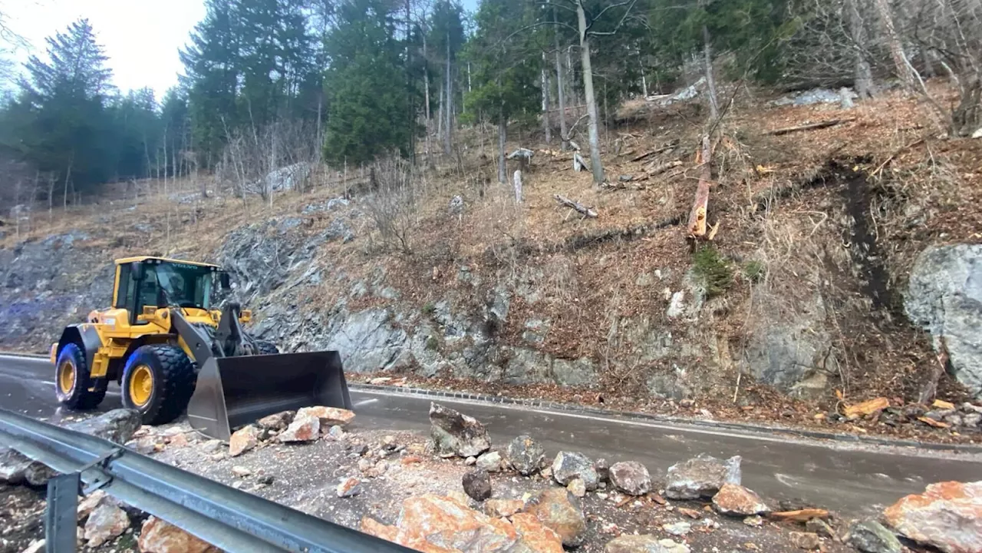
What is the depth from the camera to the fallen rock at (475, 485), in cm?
381.0
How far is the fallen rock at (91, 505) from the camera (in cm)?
348.6
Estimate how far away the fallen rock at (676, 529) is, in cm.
338.9
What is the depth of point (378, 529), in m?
3.037
